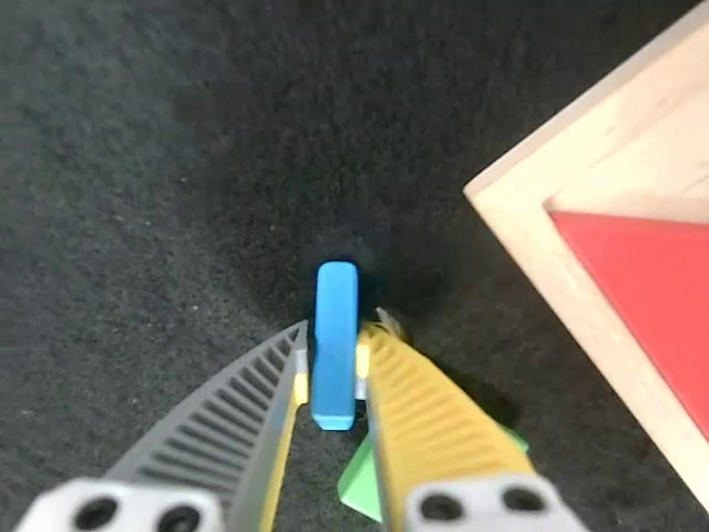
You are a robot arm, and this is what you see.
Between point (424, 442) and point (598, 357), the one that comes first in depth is point (424, 442).
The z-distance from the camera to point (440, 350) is 12.1 centimetres.
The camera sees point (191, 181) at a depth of 10.6 centimetres.
